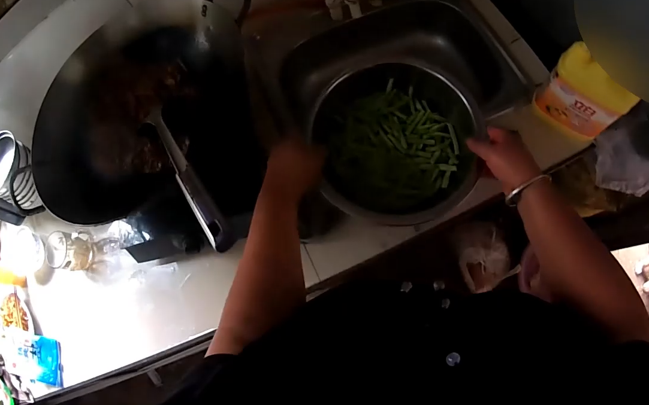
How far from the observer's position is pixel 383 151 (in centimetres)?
54.9

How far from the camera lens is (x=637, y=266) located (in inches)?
47.38

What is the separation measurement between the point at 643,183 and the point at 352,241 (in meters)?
0.676

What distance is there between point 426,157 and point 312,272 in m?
0.265

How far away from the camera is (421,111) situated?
0.552 meters

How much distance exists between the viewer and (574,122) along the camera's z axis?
0.538 m

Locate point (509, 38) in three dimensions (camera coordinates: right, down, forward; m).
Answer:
(0.396, -0.364, 0.679)

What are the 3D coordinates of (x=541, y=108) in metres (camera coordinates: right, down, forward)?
(0.400, -0.177, 0.588)

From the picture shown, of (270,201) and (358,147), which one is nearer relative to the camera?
(270,201)

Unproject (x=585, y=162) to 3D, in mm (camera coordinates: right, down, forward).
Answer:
(565, -88, 655)

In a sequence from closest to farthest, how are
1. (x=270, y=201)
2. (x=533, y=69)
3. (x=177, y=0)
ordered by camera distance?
1. (x=270, y=201)
2. (x=177, y=0)
3. (x=533, y=69)

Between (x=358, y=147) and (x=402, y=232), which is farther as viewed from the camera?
(x=402, y=232)

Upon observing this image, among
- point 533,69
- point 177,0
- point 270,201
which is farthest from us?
point 533,69

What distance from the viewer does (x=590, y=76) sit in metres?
0.439

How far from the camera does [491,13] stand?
698mm

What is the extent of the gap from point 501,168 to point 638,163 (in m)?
0.481

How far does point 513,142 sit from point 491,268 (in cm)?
87.7

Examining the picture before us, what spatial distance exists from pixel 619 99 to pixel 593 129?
0.321ft

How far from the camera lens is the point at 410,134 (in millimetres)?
547

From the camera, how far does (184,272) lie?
643 mm

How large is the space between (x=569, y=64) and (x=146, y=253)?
0.786 meters

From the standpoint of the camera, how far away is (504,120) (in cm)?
63.0
